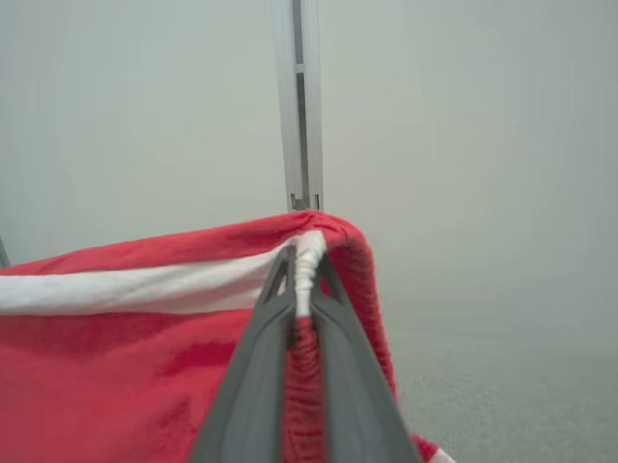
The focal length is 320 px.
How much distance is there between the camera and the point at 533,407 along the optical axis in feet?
0.94

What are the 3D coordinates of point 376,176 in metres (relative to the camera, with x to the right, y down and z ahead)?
(0.134, -0.109, 0.636)

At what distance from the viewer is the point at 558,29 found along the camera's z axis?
19.70 inches

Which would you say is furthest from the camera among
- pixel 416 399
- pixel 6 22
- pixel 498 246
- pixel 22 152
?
pixel 22 152

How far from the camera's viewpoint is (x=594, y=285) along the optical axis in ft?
1.99

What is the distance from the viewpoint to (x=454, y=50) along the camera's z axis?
1.774 ft

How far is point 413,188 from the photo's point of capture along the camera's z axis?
626mm

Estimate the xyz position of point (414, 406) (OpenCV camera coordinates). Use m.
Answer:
(0.095, 0.158, 0.289)

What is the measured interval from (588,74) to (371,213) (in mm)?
413

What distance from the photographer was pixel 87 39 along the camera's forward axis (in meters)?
0.67

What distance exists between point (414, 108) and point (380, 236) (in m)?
0.25

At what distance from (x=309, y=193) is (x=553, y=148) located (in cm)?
43.8

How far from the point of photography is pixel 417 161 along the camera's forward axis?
0.61 meters

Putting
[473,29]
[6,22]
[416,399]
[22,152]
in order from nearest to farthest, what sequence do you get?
1. [416,399]
2. [473,29]
3. [6,22]
4. [22,152]

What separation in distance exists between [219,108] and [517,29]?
21.58 inches

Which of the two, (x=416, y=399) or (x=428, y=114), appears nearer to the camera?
(x=416, y=399)

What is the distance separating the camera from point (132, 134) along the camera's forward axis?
0.72 meters

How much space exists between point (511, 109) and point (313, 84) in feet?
1.15

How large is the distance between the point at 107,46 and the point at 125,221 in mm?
409

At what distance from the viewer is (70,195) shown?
814 mm

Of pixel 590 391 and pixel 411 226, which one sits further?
pixel 411 226

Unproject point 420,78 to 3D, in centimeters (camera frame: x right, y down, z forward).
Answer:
(19.6, -27.0, 56.6)

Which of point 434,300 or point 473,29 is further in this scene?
point 434,300
